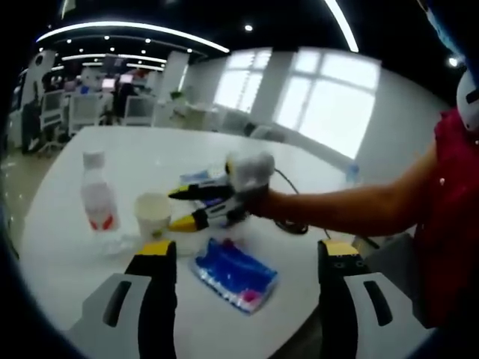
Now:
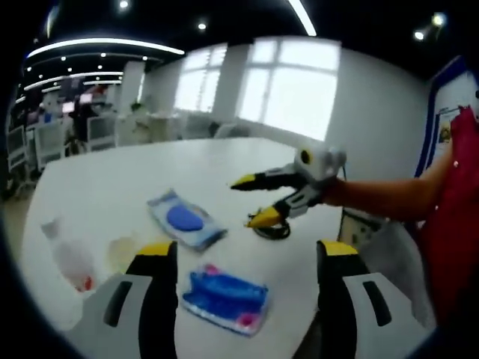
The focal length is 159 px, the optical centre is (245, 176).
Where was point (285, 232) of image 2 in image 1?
[303, 229]
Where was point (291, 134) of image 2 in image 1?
[324, 147]
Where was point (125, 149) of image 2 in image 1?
[159, 130]
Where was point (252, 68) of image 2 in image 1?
[294, 76]
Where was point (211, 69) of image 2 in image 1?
[254, 71]
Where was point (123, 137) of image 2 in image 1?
[159, 120]
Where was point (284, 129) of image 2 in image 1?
[318, 141]
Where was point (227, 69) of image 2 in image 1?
[269, 73]
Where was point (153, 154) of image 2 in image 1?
[189, 139]
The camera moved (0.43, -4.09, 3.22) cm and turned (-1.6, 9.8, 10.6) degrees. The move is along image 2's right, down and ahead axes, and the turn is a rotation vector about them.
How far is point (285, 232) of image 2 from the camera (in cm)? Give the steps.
Match in image 1: (303, 229)
Lens distortion: too large to triangulate
Estimated depth ≈ 40.7 cm
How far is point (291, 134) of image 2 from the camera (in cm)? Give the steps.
Match in image 1: (324, 147)
Lens distortion: too large to triangulate
Estimated depth ≈ 244.6 cm
